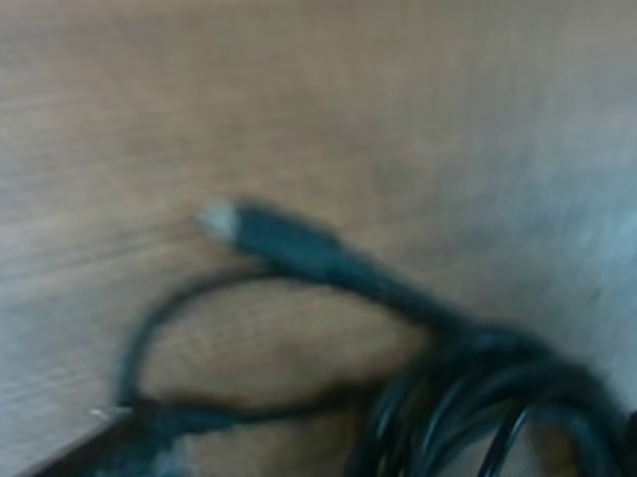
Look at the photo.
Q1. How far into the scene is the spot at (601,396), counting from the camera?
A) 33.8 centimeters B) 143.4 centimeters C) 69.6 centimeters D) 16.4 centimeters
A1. D

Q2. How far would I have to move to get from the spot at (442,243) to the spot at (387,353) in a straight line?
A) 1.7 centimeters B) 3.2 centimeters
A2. B

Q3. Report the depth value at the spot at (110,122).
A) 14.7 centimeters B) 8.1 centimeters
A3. A

